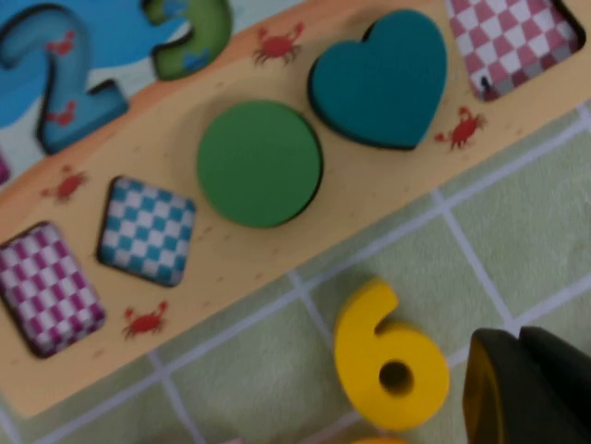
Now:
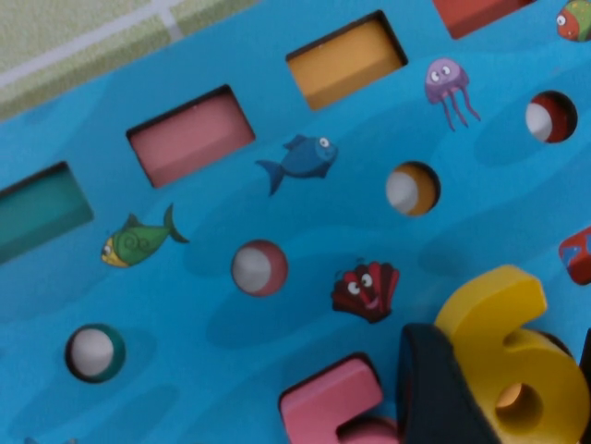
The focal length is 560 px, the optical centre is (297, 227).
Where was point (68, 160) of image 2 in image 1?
out of view
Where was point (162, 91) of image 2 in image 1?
out of view
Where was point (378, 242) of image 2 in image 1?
out of view
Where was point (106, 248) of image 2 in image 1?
out of view
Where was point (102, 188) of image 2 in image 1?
out of view
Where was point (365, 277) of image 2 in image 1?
out of view
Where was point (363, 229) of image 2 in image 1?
out of view
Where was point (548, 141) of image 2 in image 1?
out of view
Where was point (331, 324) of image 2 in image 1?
out of view
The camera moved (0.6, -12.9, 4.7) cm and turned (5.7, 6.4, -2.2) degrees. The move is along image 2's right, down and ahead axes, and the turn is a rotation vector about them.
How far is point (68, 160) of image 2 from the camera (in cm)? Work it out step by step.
Same point in image 1: out of view, so can't triangulate
Depth by eye ≈ 12.7 cm
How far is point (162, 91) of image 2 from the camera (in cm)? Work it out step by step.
Same point in image 1: out of view, so can't triangulate
Depth by eye ≈ 13.0 cm
